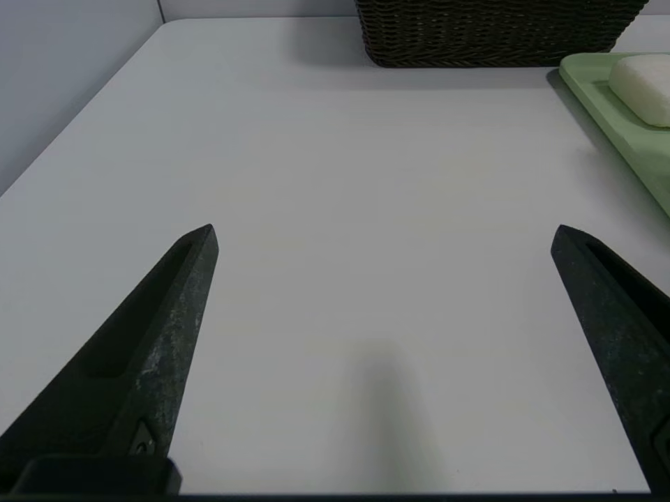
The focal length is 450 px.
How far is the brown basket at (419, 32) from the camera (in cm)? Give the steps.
Actual size ≈ 23.7 cm
Edge pixels: (363, 33), (620, 33)
Size in pixels = 620 - 363 = 257 px
Distance = focal length * actual size / size in pixels = 450 * 23.7 / 257 = 41.5 cm
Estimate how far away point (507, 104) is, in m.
0.36
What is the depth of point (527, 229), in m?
0.26
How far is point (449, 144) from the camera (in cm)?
32.7
